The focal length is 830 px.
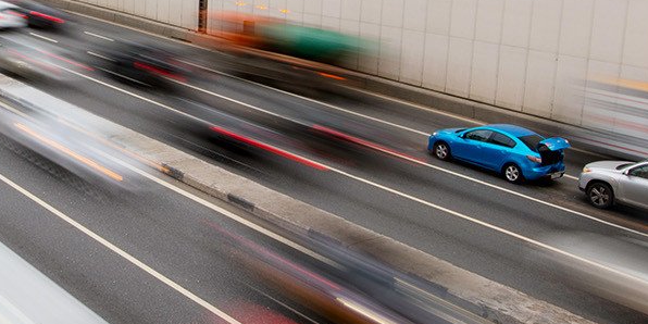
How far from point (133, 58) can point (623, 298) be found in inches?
899

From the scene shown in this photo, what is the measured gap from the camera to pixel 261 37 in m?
33.5

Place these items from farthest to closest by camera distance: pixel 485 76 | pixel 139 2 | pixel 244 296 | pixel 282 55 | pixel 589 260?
pixel 139 2 > pixel 282 55 > pixel 485 76 > pixel 589 260 > pixel 244 296

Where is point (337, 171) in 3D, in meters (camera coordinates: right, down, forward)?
(0.28, 0.20, 20.44)

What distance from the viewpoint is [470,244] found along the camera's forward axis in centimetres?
1650

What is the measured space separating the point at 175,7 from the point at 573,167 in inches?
893

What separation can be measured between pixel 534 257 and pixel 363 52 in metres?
15.7

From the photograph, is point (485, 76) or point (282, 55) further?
point (282, 55)

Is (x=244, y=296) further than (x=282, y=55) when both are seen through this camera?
No

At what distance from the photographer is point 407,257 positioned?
50.8 ft

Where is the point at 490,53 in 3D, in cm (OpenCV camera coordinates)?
(528, -351, 2722)

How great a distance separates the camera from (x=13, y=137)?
21310 millimetres

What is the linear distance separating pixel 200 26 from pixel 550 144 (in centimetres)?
2118

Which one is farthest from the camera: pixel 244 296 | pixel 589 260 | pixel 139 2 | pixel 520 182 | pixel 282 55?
pixel 139 2

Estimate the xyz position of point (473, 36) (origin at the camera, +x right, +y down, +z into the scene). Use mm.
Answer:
(4795, -4128, 27503)

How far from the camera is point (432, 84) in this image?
28897 mm

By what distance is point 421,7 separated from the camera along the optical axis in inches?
1131

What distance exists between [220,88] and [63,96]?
219 inches

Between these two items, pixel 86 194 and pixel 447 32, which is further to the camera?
pixel 447 32

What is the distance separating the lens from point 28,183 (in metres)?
18.0

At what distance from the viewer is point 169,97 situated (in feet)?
88.2

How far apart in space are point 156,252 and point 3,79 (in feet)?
49.9

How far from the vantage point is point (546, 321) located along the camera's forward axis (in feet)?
43.9
